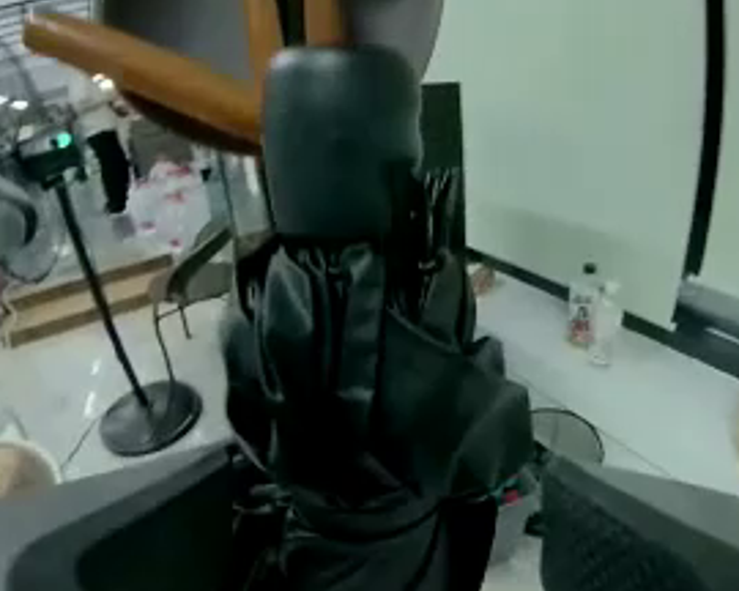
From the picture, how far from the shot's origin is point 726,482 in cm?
57.6

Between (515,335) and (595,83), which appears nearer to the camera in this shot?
(595,83)

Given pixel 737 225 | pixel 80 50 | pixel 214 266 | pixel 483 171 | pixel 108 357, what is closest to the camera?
pixel 80 50

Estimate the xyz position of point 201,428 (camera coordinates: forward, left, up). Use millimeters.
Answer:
(1487, 637, -505)

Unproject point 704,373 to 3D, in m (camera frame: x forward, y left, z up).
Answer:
(0.781, -0.763, -0.189)

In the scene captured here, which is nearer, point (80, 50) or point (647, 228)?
point (80, 50)

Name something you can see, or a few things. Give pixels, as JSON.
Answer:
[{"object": "folded black umbrella", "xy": [359, 455]}]

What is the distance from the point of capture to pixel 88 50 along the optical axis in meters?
0.11

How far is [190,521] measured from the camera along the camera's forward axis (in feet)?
0.23

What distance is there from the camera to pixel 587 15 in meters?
0.73

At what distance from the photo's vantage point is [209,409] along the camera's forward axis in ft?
5.16

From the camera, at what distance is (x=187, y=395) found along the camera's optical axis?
5.189 ft

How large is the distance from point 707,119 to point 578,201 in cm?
37.7

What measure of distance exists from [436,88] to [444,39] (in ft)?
2.20

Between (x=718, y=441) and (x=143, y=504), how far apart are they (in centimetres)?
96.5

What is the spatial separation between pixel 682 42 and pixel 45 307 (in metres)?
3.21

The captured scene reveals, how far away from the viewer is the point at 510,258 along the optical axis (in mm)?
1256

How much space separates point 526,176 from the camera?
108.1 centimetres
